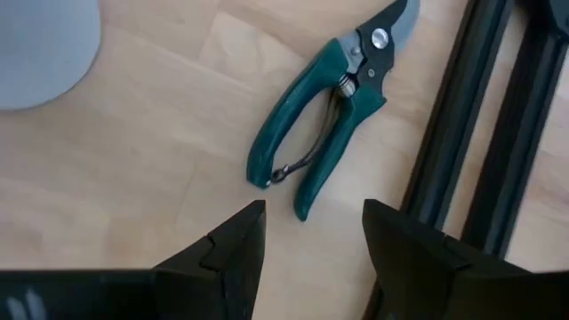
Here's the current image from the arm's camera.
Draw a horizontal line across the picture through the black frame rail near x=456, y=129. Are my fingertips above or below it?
Below

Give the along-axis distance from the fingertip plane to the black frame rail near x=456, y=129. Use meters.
0.090 m

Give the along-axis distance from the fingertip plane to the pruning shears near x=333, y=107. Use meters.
0.085 m

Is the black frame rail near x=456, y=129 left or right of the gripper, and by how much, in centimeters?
10.3 cm to the right

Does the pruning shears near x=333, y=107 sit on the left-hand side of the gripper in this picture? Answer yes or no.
No

